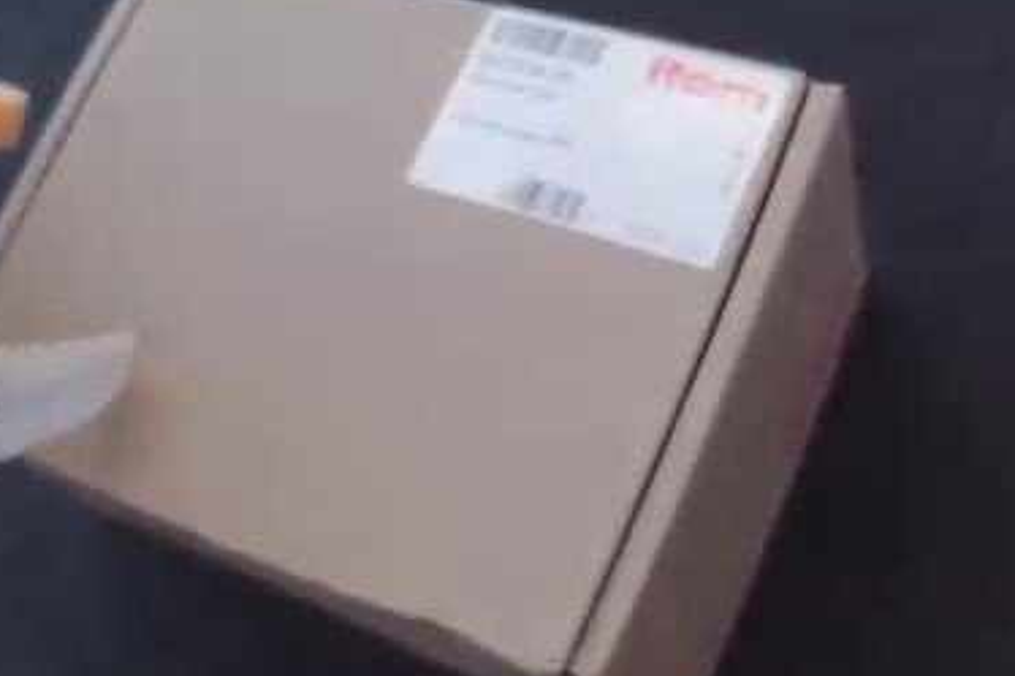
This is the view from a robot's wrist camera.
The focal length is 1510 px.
**need width of the box at (408, 308)
a: 21 cm b: 13 cm**
b

**The box at (408, 308) — real length?
a: 12 cm b: 8 cm c: 19 cm**
c

**Where along the depth axis is the box at (408, 308), counting from the camera?
a: 29 cm b: 15 cm**
a

**What is the Euclidean distance between the box at (408, 308) and the white label at (592, 126)?
a: 5 cm b: 3 cm**
a

